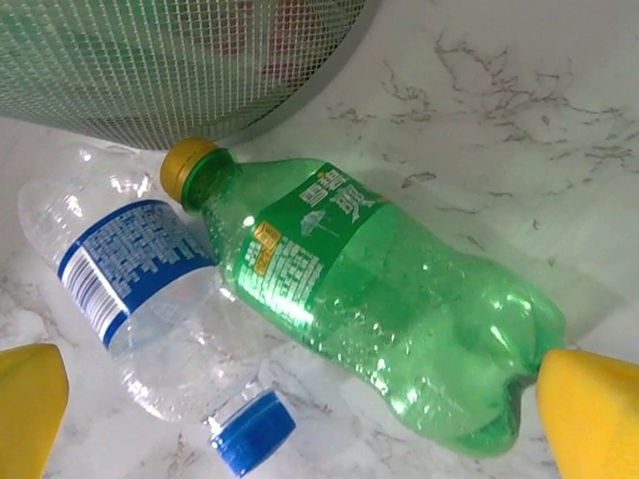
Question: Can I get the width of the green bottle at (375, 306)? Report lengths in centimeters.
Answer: I'd put it at 5.7 centimeters.

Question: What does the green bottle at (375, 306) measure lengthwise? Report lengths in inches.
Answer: 6.1 inches end to end.

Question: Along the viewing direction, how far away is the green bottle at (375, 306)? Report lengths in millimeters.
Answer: 152 millimeters or so.

